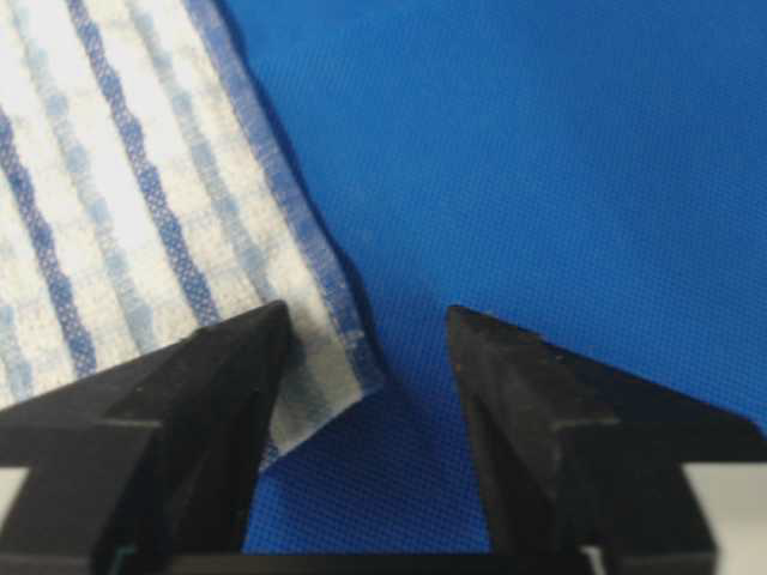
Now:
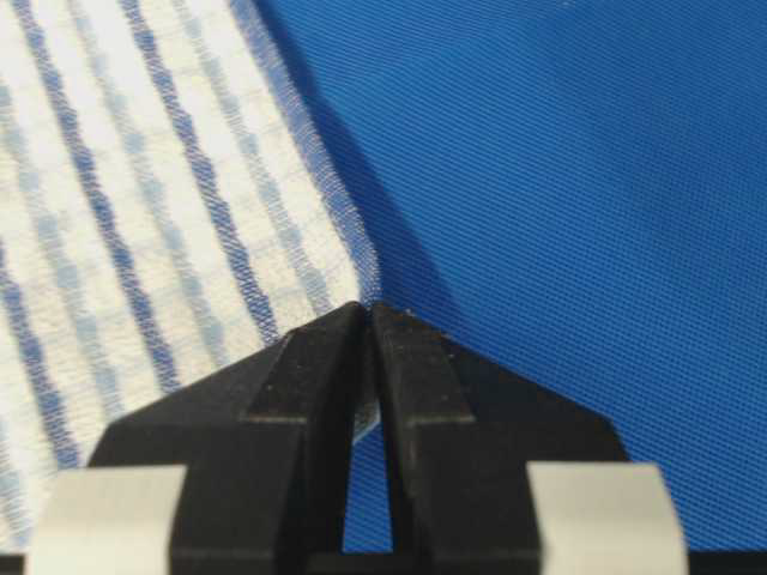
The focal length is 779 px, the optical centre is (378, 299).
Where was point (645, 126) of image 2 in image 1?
[611, 75]
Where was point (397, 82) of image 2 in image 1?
[340, 32]
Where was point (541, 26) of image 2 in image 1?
out of view
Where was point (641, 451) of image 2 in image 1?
hidden
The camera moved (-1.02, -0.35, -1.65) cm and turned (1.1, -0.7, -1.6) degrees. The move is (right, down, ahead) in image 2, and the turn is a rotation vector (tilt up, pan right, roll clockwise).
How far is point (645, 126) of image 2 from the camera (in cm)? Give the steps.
In image 1: (611, 75)
Lens distortion: small
With the camera's turn undone = (611, 75) rotated by (-1.1, 0.7, 1.6) degrees = (626, 97)
Shift in y = 97 - 126 = -29 px
Pixels from centre = 97 - 299 = -202 px
Depth = (focal length × move down - pixels from centre × move ahead) / shift = (779 × (-0.35) - (-202) × (-1.65)) / (-29) = (-272.65 - 333.3) / (-29) = -605.95 / (-29) = 20.9 cm
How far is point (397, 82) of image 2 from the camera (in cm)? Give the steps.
In image 1: (340, 32)
Lens distortion: small
With the camera's turn undone = (340, 32) rotated by (-1.1, 0.7, 1.6) degrees = (357, 48)
Shift in x = 357 - 397 = -40 px
Pixels from centre = 357 - 378 = -21 px
Depth = (focal length × move right - pixels from centre × move ahead) / shift = (779 × (-1.02) - (-21) × (-1.65)) / (-40) = (-794.58 - 34.65) / (-40) = -829.23 / (-40) = 20.7 cm
